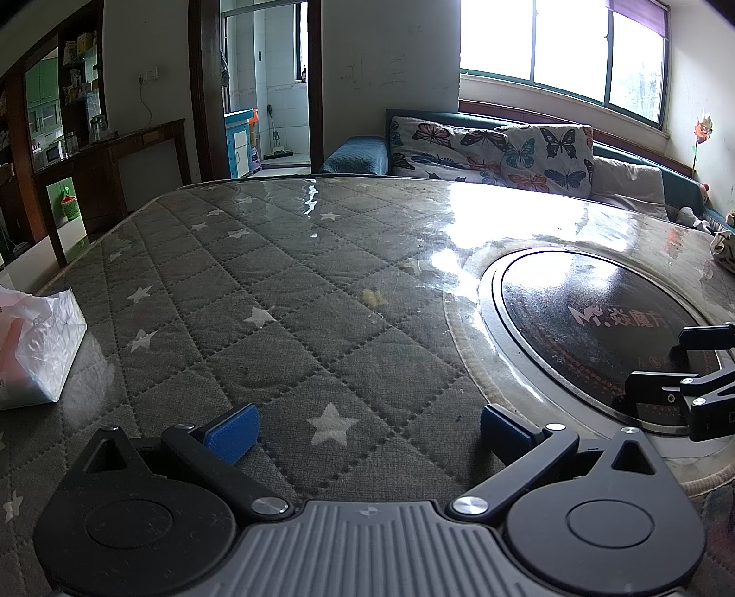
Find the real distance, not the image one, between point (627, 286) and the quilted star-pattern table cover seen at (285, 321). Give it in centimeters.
roughly 32.4cm

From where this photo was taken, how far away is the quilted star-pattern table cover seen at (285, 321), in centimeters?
I'd estimate 22.8cm.

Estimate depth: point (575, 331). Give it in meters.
Maybe 0.221m.

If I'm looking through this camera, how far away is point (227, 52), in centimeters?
Estimated at 301.8cm.

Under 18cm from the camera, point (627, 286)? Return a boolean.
False

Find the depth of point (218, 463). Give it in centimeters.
It's roughly 7.2cm from the lens.

